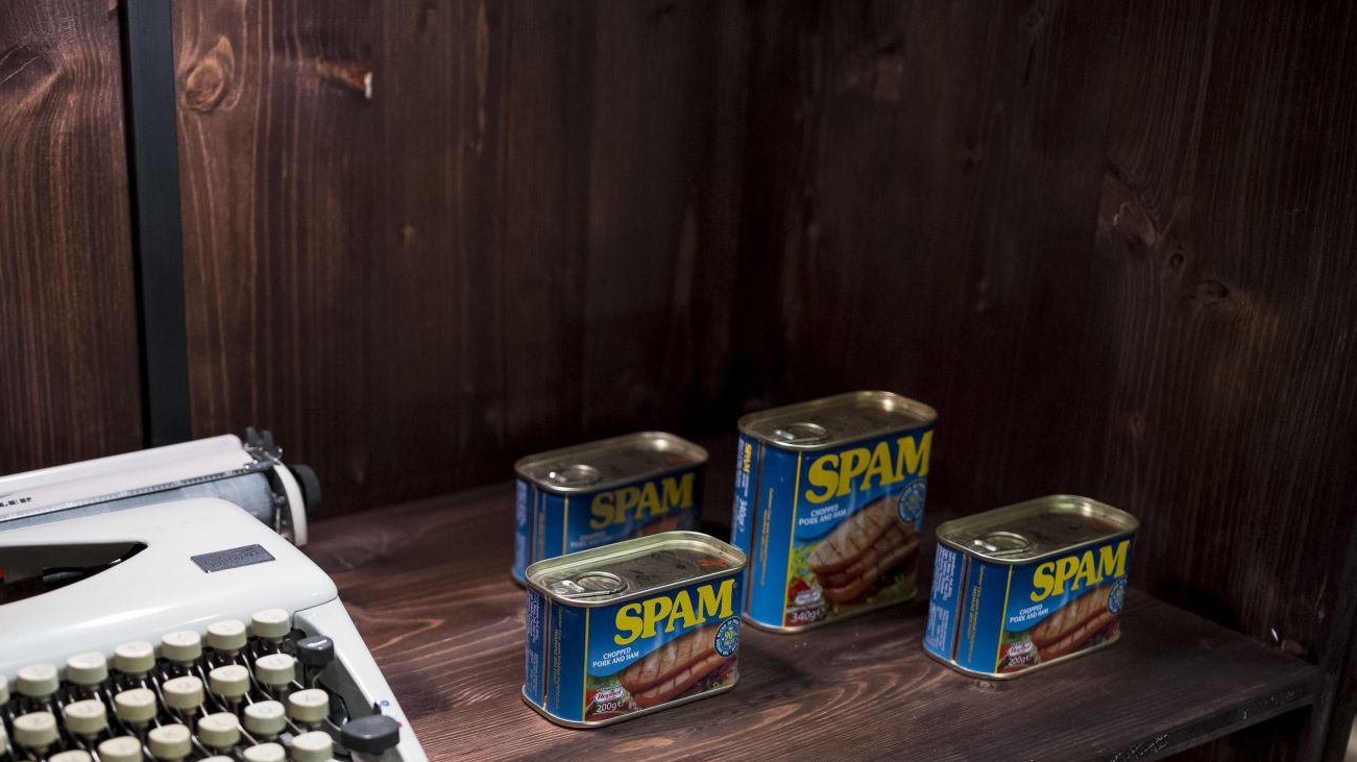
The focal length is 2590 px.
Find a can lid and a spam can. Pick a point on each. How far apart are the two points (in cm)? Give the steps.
Can lid: pixel (634, 567), depth ≈ 107.4 cm
Spam can: pixel (830, 508), depth ≈ 110.5 cm
Difference across the image ≈ 9.1 cm
Depth difference = 110.5 − 107.4 = 3.1 cm
Total distance = √(difference across the image² + depth difference²) = √(9.1² + 3.1²) = 9.6 cm
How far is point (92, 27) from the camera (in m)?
1.089
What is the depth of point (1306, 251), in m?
1.043
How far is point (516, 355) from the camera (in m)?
1.270
